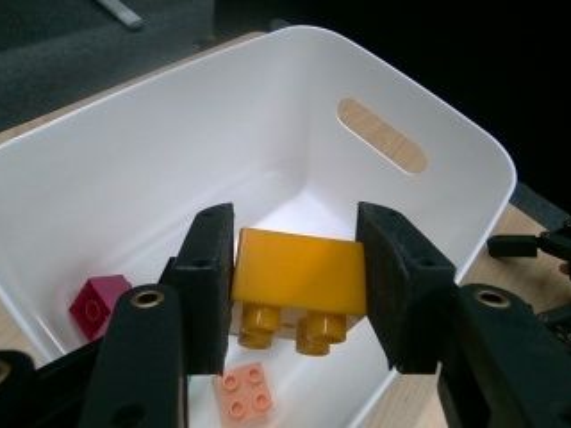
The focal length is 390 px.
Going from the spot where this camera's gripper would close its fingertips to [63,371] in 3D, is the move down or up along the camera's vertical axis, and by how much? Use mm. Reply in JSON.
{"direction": "down", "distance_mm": 18}

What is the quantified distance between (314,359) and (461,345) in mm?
231

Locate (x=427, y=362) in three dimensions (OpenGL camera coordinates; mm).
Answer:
(28, -30, -80)

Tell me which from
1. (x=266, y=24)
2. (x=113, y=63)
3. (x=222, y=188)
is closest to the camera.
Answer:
(x=222, y=188)

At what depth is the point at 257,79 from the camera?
27.9cm

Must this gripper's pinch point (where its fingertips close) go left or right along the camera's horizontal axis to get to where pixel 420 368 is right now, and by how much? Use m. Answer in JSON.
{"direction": "right", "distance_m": 0.026}

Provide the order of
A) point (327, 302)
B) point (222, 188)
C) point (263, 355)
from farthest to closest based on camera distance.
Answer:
point (222, 188), point (263, 355), point (327, 302)

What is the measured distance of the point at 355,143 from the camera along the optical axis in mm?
316

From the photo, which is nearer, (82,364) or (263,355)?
(82,364)

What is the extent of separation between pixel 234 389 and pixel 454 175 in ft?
0.682

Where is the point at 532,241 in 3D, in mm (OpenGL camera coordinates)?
(224, -25, -367)

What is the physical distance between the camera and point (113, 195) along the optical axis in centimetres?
23.7

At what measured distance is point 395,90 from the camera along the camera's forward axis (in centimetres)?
27.2

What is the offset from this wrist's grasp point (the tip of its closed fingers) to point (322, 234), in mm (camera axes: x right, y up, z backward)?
(31, -11, -238)

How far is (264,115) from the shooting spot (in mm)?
315

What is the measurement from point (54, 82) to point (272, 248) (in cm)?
144.8

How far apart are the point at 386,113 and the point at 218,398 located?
22.9 centimetres

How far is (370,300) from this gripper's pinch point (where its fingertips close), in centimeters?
3.1

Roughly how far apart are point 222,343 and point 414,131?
24.0 cm

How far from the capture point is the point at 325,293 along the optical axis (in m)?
0.093

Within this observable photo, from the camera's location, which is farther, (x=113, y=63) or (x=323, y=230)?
(x=113, y=63)

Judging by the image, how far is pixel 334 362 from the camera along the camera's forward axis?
27.7 centimetres

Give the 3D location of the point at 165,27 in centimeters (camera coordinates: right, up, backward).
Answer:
(-49.7, 76.9, -155.8)

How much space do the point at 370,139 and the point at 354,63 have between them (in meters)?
0.180

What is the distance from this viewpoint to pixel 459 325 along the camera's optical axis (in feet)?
0.231

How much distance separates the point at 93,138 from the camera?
195mm

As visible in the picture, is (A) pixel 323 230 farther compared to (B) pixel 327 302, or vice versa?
(A) pixel 323 230
